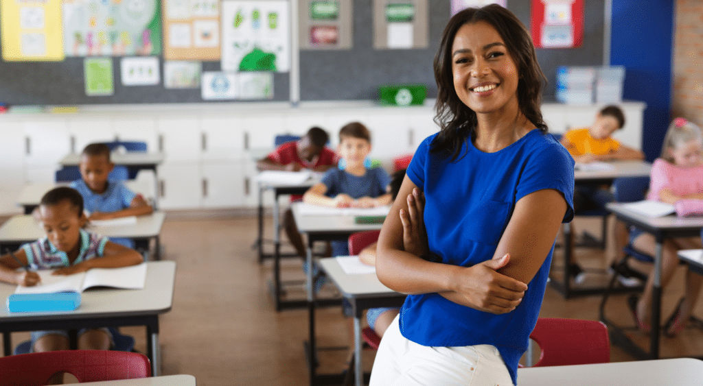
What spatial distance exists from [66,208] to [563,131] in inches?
203

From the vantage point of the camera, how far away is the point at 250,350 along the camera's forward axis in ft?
10.7

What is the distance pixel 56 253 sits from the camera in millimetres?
2369

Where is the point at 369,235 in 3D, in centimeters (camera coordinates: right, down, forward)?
(7, 16, 260)

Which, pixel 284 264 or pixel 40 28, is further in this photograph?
pixel 40 28

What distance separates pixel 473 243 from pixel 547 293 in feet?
10.5

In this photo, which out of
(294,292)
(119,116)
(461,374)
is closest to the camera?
(461,374)

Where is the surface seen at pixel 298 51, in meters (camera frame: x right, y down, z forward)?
(-0.51, -1.34, 6.46)

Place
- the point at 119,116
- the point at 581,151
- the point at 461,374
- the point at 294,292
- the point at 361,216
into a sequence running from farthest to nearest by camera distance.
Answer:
the point at 119,116 > the point at 581,151 > the point at 294,292 > the point at 361,216 > the point at 461,374

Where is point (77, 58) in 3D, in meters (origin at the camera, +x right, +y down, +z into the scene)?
(-2.49, -1.22, 6.20)

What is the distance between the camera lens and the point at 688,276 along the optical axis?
11.2 ft

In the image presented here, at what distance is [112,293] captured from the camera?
2.10 m

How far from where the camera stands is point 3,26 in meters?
6.04

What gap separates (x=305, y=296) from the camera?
4.05 meters

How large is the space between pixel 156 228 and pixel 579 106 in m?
4.66

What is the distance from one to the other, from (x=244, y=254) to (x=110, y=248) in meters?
2.62

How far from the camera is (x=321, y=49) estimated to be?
650 centimetres

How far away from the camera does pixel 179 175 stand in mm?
6148

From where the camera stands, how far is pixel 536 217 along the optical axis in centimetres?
108

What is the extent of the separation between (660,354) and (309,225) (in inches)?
68.9

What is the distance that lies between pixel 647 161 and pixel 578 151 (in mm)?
2526

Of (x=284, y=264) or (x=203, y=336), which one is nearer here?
(x=203, y=336)

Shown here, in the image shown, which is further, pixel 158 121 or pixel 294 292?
pixel 158 121
